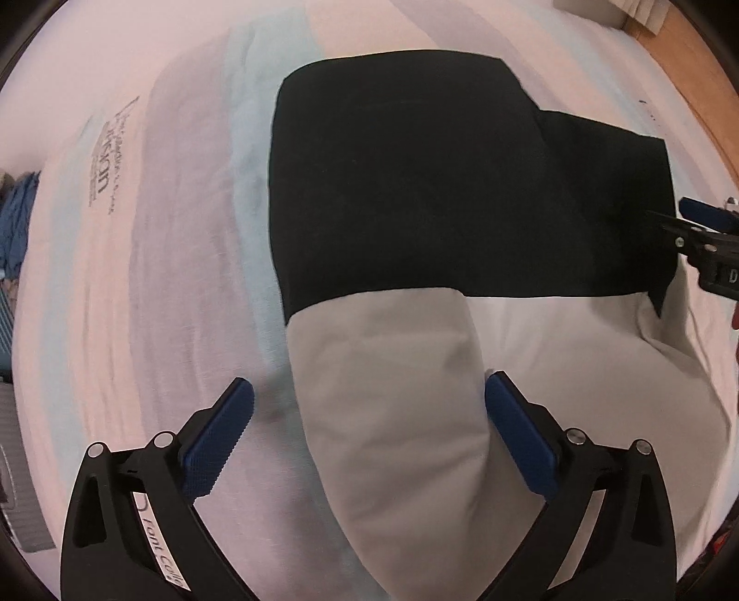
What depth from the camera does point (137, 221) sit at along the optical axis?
6.89 inches

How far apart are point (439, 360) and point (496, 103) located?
0.599 ft

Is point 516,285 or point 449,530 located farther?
point 516,285

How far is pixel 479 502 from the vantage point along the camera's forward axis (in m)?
0.104

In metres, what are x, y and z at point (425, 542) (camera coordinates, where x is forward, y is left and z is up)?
(0.093, -0.025, -0.105)

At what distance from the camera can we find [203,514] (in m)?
0.124

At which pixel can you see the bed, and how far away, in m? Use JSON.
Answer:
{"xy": [153, 258], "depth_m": 0.168}

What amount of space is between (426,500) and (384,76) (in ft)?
0.850

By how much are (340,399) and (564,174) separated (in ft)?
0.621

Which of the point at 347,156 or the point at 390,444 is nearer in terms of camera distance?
the point at 390,444

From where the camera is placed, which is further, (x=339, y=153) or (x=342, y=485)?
(x=339, y=153)

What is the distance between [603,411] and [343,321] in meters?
0.155

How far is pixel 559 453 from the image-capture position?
62 mm

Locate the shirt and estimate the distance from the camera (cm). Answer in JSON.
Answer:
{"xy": [415, 258], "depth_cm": 12.9}

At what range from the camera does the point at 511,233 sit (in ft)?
0.431

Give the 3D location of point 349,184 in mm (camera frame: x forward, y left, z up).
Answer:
(139, 10, 63)

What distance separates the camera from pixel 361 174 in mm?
140

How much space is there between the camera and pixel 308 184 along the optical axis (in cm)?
14.2

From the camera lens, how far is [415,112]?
0.149 m
